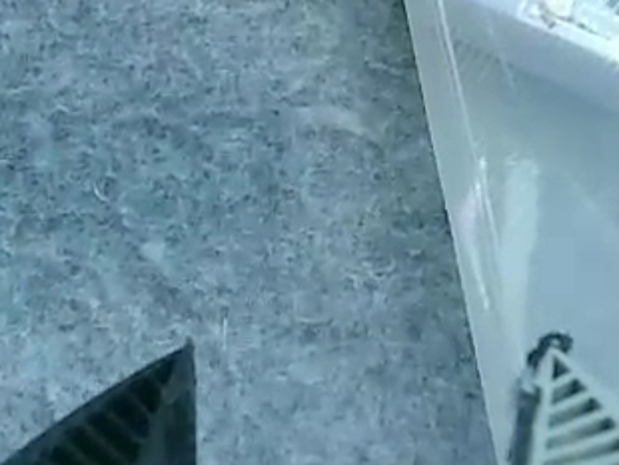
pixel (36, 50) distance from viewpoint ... 0.190 m
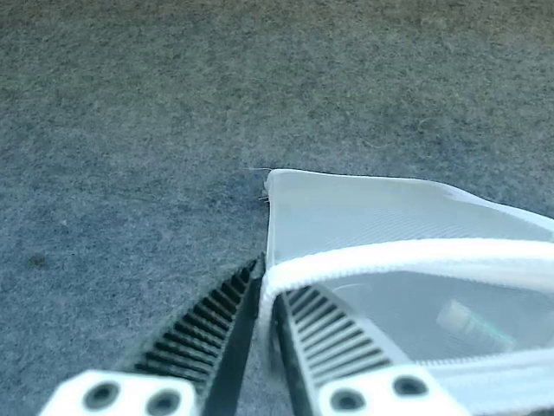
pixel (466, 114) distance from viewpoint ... 0.325 m
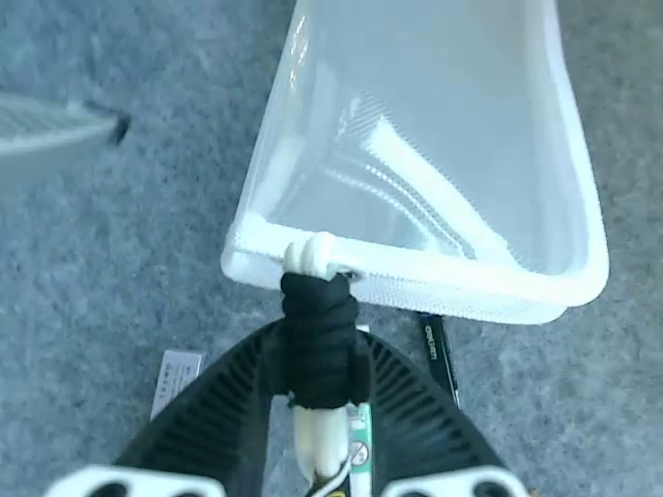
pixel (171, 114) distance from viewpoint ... 0.220 m
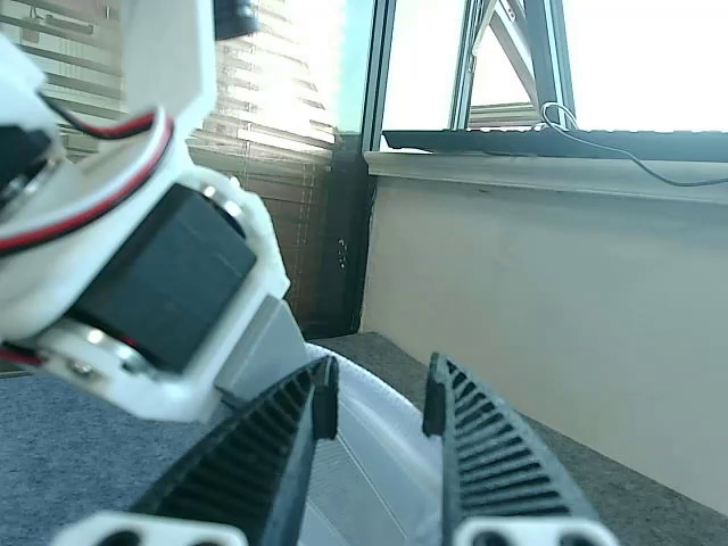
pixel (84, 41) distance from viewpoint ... 0.536 m
